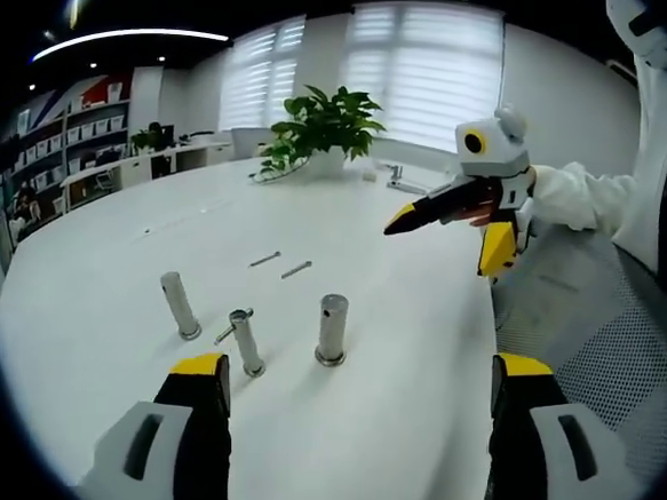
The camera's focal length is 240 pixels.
How much farther pixel <430, 126> is than pixel <331, 131> from the camera: 1.23 m.
The range from the camera to pixel <224, 90> is 3.18 m.
Pixel <494, 77> appears at a camera distance of 1.48 m.
Taking depth into account, pixel <494, 77> and pixel <196, 140> are 3.82 m apart.
From the viewpoint of this photo, pixel <367, 434> is 0.14 m away.
